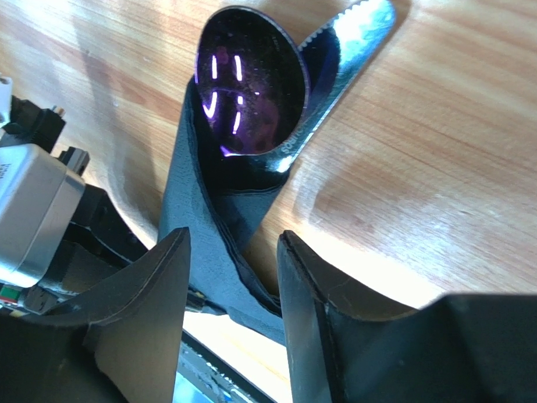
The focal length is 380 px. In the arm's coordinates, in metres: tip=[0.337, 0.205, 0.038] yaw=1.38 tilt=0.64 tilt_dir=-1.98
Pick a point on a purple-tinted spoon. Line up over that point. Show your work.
Purple-tinted spoon: at (250, 80)
Where the gripper would land: (258, 206)
Error right in the image ~ -0.002 m
Error up in the image ~ 0.060 m
Image right, in the arm's axes = (cos(yaw), sin(yaw)) = (cos(1.38), sin(1.38)) = (0.190, 0.982)
Image up, in the arm's axes = (-sin(yaw), cos(yaw)) = (-0.982, 0.190)
Move = error right * image right + error up * image up = -0.002 * (0.190, 0.982) + 0.060 * (-0.982, 0.190) = (-0.059, 0.009) m
Goal = tip + move = (0.337, 0.205) + (-0.059, 0.009) = (0.278, 0.214) m
Distance to move = sqrt((-0.059)**2 + 0.009**2) = 0.060 m
Already lined up (within 0.02 m)? 0.060 >= 0.02, so no
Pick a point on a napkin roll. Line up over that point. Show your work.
Napkin roll: at (211, 207)
Where the gripper would land: (258, 206)
Error right in the image ~ -0.021 m
Error up in the image ~ -0.007 m
Image right, in the arm's axes = (cos(yaw), sin(yaw)) = (cos(1.38), sin(1.38)) = (0.190, 0.982)
Image up, in the arm's axes = (-sin(yaw), cos(yaw)) = (-0.982, 0.190)
Move = error right * image right + error up * image up = -0.021 * (0.190, 0.982) + (-0.007) * (-0.982, 0.190) = (0.003, -0.022) m
Goal = tip + move = (0.337, 0.205) + (0.003, -0.022) = (0.340, 0.183) m
Distance to move = sqrt(0.003**2 + (-0.022)**2) = 0.022 m
Already lined up (within 0.02 m)? 0.022 >= 0.02, so no
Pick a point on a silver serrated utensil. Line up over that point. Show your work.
Silver serrated utensil: at (352, 29)
Where the gripper would land: (258, 206)
Error right in the image ~ 0.026 m
Error up in the image ~ 0.080 m
Image right, in the arm's axes = (cos(yaw), sin(yaw)) = (cos(1.38), sin(1.38)) = (0.190, 0.982)
Image up, in the arm's axes = (-sin(yaw), cos(yaw)) = (-0.982, 0.190)
Move = error right * image right + error up * image up = 0.026 * (0.190, 0.982) + 0.080 * (-0.982, 0.190) = (-0.074, 0.041) m
Goal = tip + move = (0.337, 0.205) + (-0.074, 0.041) = (0.263, 0.246) m
Distance to move = sqrt((-0.074)**2 + 0.041**2) = 0.085 m
Already lined up (within 0.02 m)? 0.085 >= 0.02, so no
